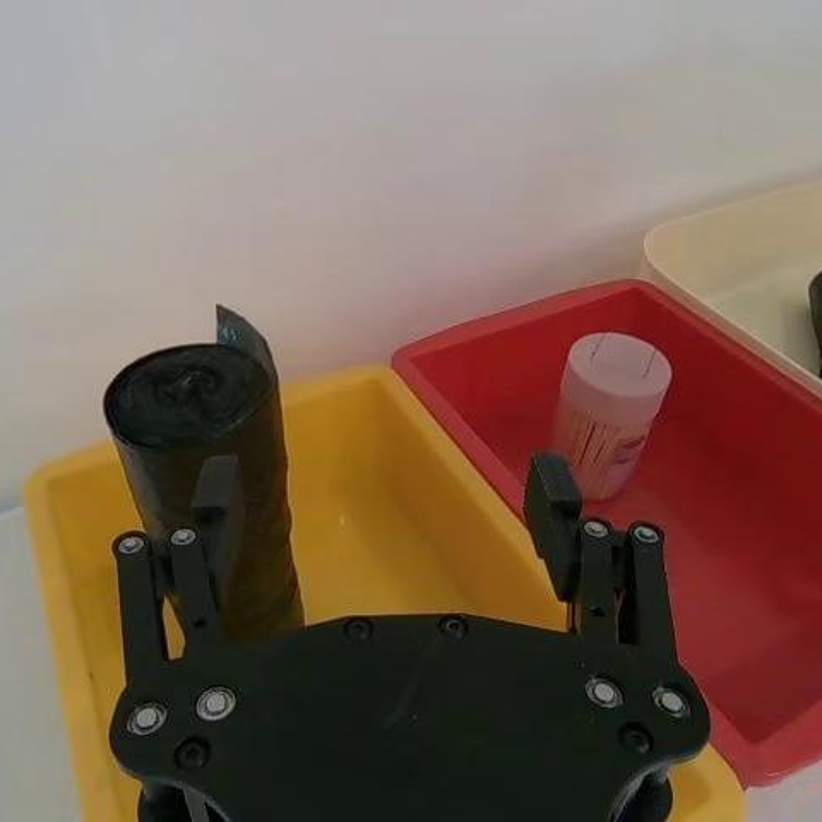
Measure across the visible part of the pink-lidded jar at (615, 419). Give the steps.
Real size ≈ 4.8 cm
Opposite edges: (560, 398), (648, 432)
Size in pixels = sqrt((648 - 560)^2 + (432 - 398)^2) = 94 px
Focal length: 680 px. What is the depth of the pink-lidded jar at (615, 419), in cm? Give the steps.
Distance from the camera = focal length * real size / size in pixels = 680 * 4.8 / 94 = 34.7 cm
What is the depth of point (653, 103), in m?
0.421
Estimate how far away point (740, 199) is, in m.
0.523
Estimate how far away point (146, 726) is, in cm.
9.8
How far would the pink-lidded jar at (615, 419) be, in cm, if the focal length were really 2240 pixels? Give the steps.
Distance from the camera = focal length * real size / size in pixels = 2240 * 4.8 / 94 = 114.4 cm
